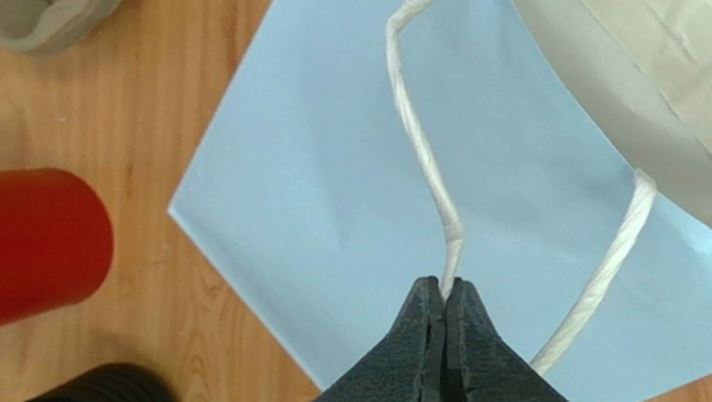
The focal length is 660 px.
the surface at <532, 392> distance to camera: 8.2 centimetres.
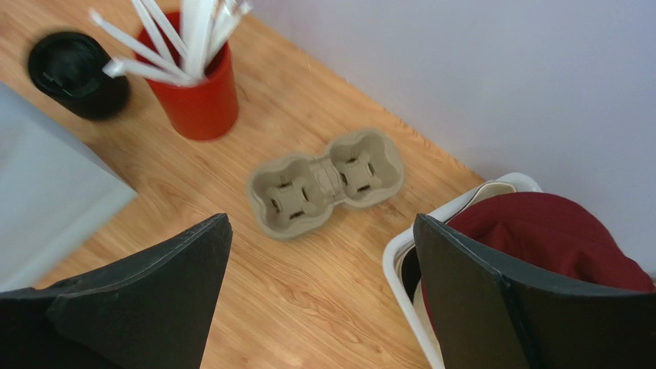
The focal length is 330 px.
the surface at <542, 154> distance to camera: 45.8 centimetres.
